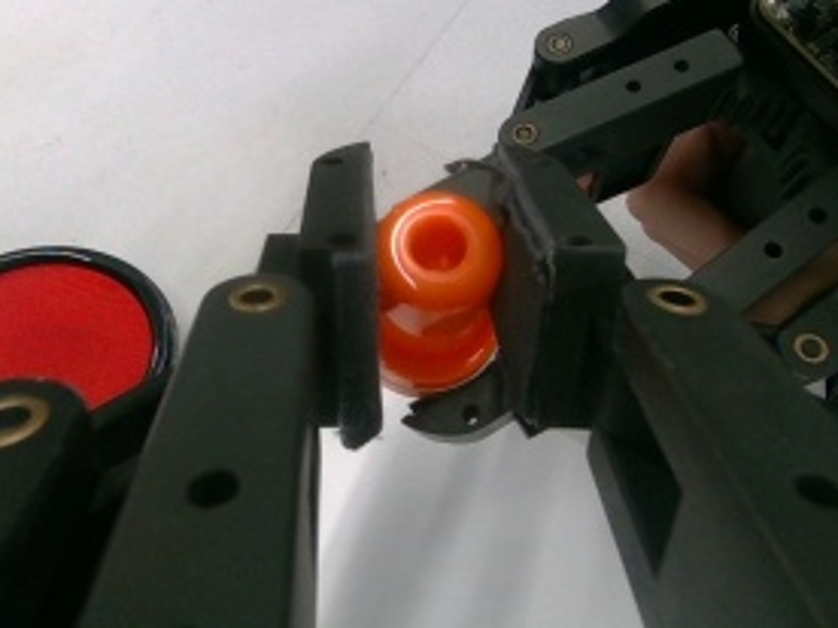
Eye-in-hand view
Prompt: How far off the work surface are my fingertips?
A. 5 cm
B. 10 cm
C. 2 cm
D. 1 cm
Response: B

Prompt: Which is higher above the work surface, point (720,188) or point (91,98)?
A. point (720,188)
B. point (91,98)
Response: A

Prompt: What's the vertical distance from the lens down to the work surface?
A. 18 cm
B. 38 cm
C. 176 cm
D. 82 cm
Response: A

